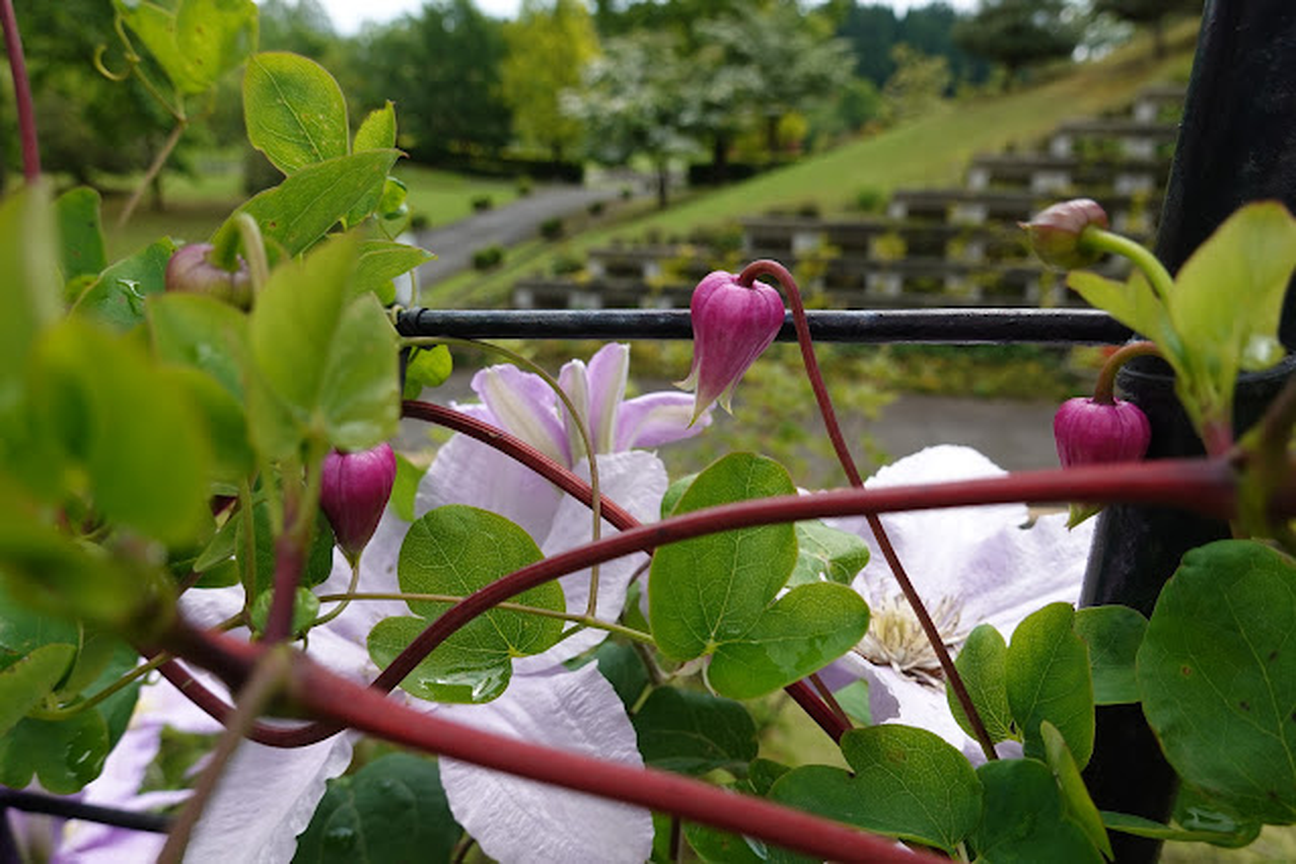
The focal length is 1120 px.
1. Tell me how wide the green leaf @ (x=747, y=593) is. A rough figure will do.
About 65 mm.
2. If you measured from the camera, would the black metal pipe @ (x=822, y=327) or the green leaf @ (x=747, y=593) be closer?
The green leaf.
